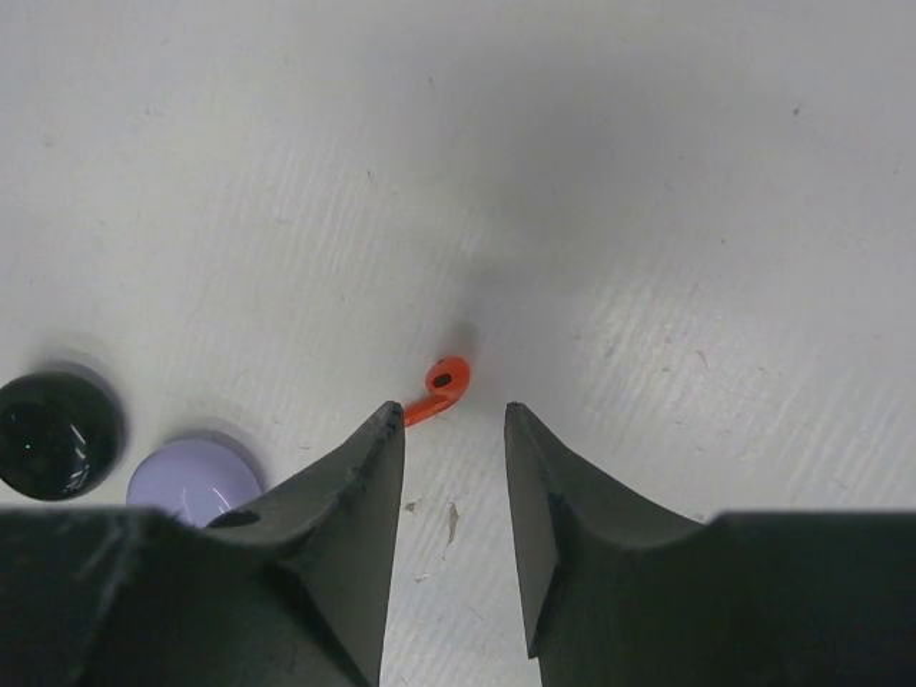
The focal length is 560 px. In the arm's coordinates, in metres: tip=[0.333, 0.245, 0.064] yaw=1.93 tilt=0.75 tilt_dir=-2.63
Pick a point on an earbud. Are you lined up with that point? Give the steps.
Earbud: pixel (450, 375)
Where the gripper would land if it went straight down: (473, 380)
Offset right in the picture ~ -0.008 m
Offset up in the picture ~ 0.002 m
Picture right, in the arm's axes = (cos(yaw), sin(yaw)) = (cos(1.93), sin(1.93)) = (-0.352, 0.936)
Picture up, in the arm's axes = (-sin(yaw), cos(yaw)) = (-0.936, -0.352)
Move = offset right * picture right + offset up * picture up = -0.008 * (-0.352, 0.936) + 0.002 * (-0.936, -0.352) = (0.001, -0.008) m
Goal = tip + move = (0.333, 0.245) + (0.001, -0.008) = (0.334, 0.237) m
Length of the move = sqrt(0.001**2 + (-0.008)**2) = 0.008 m
Lined up (within 0.02 m)? 0.008 < 0.02, so yes
